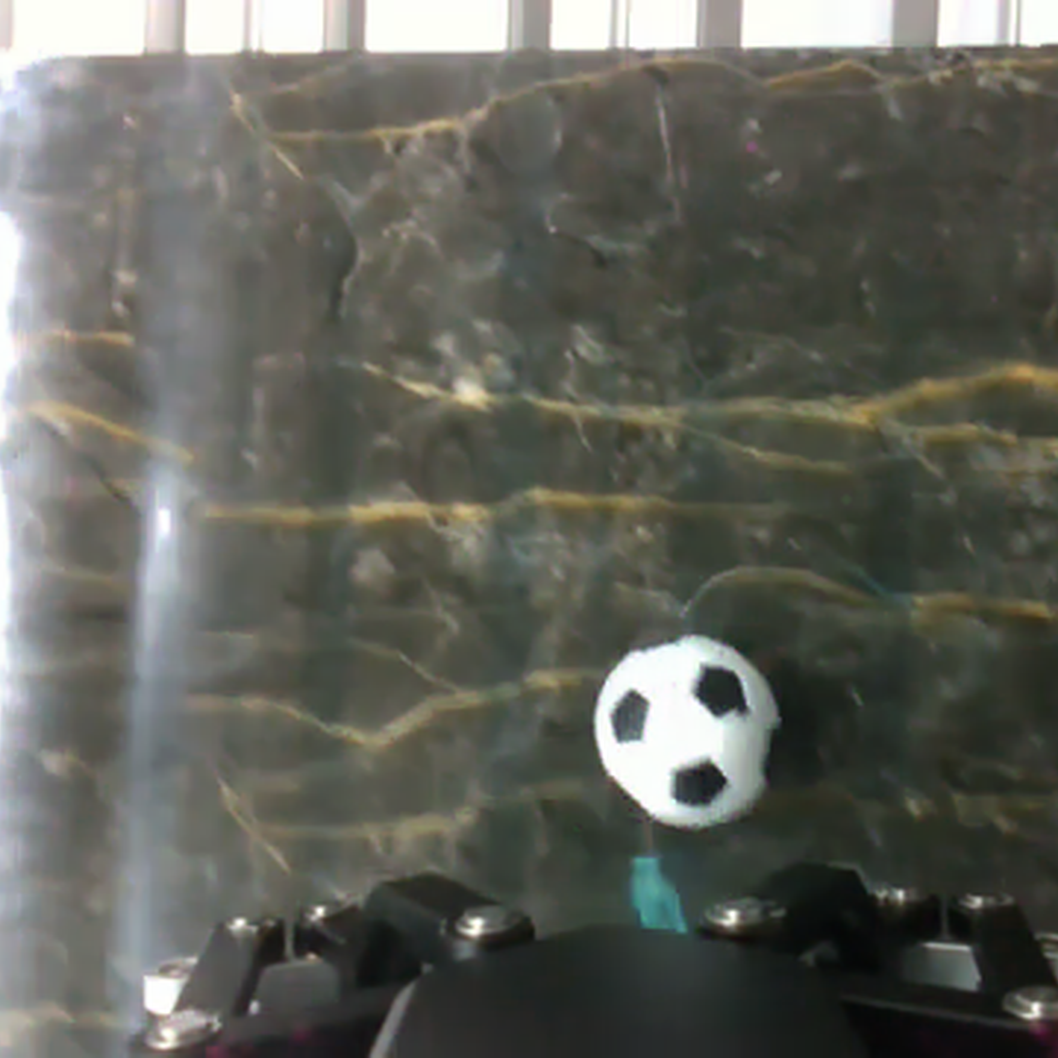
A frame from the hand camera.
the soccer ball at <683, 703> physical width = 3.4 centimeters.
